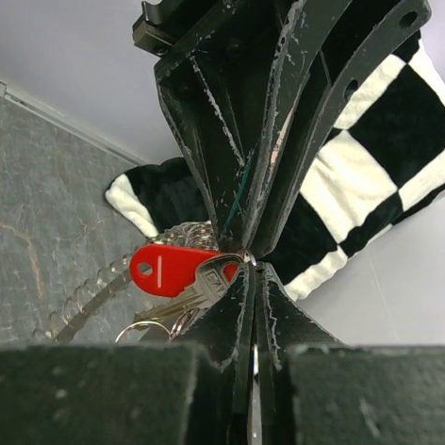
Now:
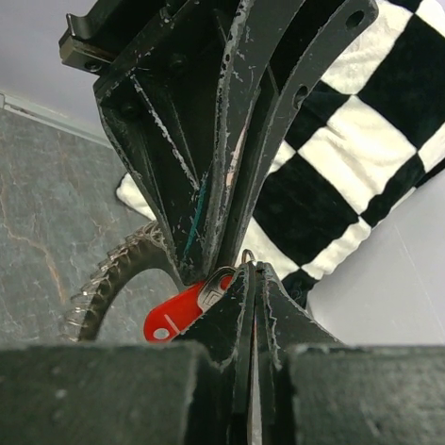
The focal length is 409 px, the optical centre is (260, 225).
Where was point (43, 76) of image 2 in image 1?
[48, 73]
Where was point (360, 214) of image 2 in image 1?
[339, 243]
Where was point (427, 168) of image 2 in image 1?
[405, 207]
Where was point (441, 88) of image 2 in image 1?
[425, 134]
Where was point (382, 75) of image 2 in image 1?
[372, 116]
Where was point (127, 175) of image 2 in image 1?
[119, 178]
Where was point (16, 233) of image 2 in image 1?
[2, 220]
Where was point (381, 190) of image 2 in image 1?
[361, 223]
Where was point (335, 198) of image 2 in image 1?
[317, 225]
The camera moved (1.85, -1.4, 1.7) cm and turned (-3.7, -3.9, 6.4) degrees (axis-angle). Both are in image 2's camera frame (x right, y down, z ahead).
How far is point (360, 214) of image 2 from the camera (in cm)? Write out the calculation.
Same point in image 1: (339, 243)
Lens distortion: small
Without the rotation = (339, 243) rotated by (3.7, 3.9, -6.4) degrees = (368, 206)
Disparity in x = 368 - 360 = 8 px, too small to triangulate
Depth by eye: about 68.9 cm
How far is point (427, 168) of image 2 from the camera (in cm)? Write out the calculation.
Same point in image 1: (405, 207)
Lens distortion: small
Without the rotation = (405, 207) rotated by (3.7, 3.9, -6.4) degrees = (434, 161)
Disparity in x = 434 - 427 = 7 px, too small to triangulate
Depth by eye: about 73.1 cm
